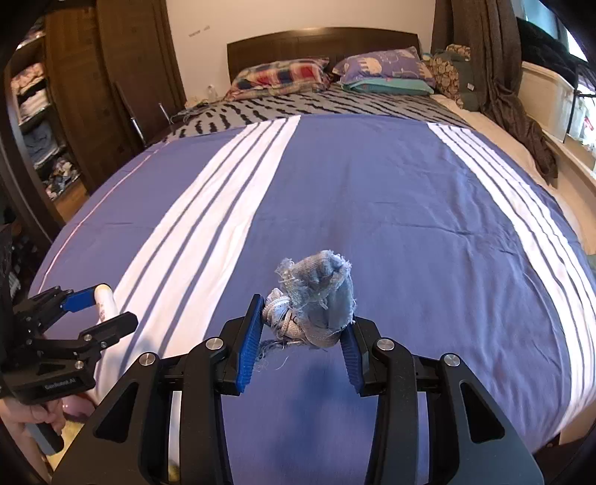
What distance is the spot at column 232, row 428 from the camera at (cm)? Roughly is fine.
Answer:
Around 14 centimetres.
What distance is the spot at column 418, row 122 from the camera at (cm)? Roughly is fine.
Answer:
Around 63 centimetres.
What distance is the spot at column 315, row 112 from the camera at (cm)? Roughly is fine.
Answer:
Around 78 centimetres.
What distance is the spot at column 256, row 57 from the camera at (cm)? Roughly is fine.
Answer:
Around 130 centimetres.
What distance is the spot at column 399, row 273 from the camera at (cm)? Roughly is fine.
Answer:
Around 24 centimetres.
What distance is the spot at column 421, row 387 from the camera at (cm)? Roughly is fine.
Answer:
Around 6 centimetres.
